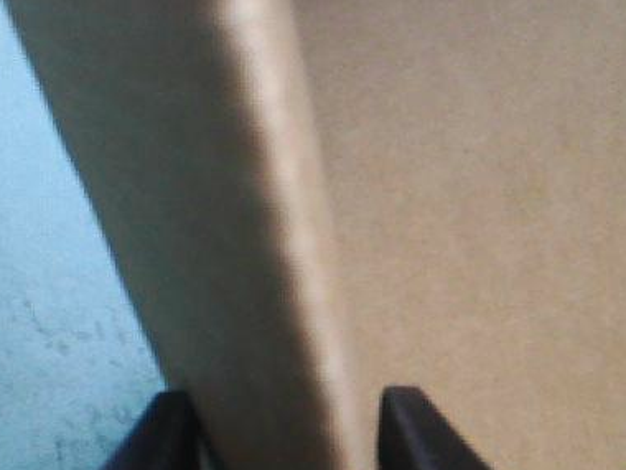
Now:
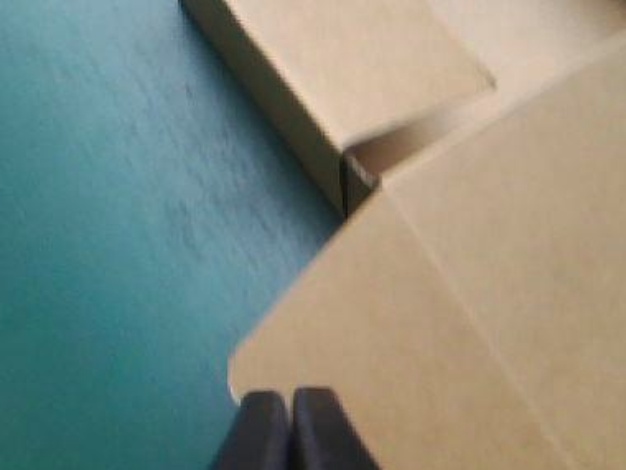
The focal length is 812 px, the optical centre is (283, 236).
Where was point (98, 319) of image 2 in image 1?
out of view
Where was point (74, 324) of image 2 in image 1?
out of view
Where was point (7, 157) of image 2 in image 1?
out of view
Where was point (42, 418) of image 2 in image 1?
out of view
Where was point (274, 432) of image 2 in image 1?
on the gripper
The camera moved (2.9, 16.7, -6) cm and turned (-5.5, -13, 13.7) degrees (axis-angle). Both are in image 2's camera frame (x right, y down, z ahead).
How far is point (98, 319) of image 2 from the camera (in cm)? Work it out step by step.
In image 1: out of view, so can't triangulate
Estimated depth ≈ 42.6 cm
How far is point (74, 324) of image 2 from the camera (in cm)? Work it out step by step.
In image 1: out of view, so can't triangulate
Estimated depth ≈ 42.6 cm
